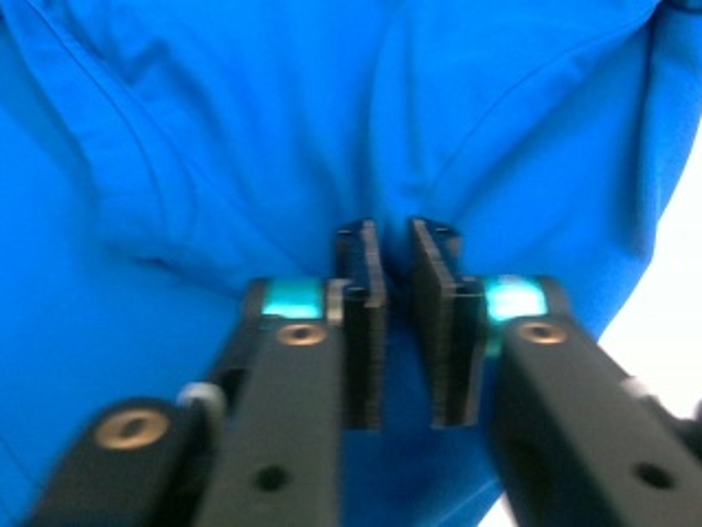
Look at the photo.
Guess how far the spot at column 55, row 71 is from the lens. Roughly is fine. 15 centimeters
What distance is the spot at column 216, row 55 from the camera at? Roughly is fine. 15 centimeters
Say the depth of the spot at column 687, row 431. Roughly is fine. 6 centimeters
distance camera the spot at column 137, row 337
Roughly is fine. 14 centimeters
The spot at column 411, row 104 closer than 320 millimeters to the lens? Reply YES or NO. YES
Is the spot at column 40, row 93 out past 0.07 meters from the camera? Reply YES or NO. YES
